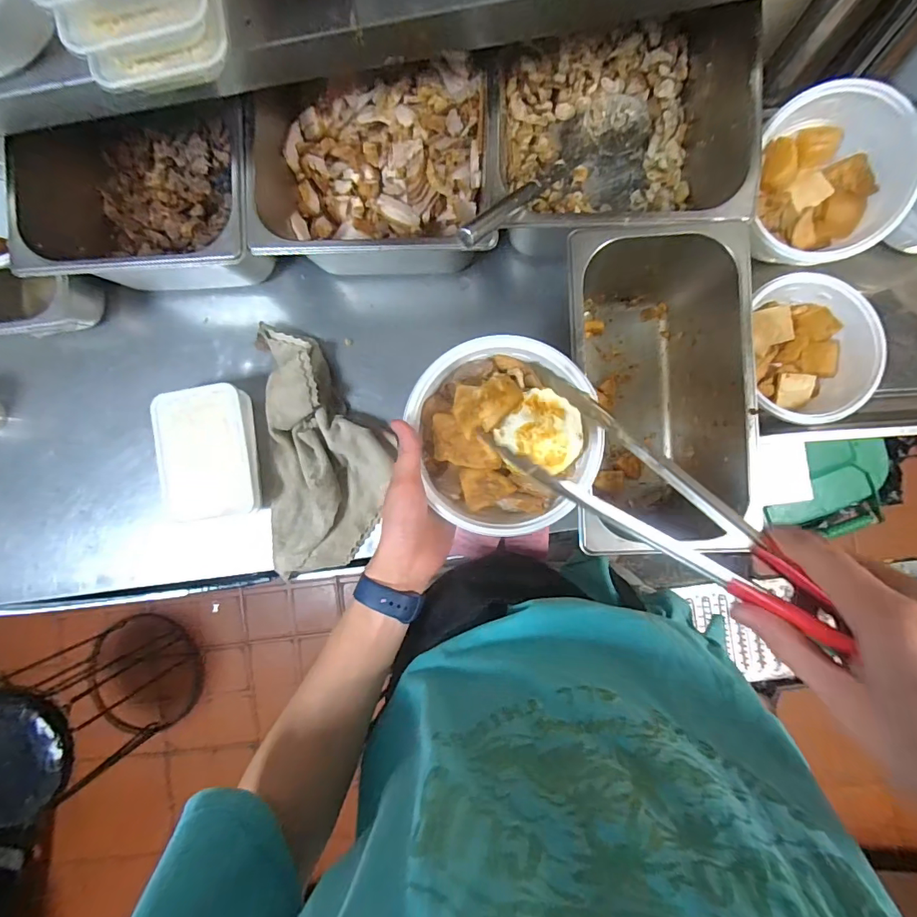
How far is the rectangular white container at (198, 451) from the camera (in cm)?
60.9
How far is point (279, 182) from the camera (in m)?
0.493
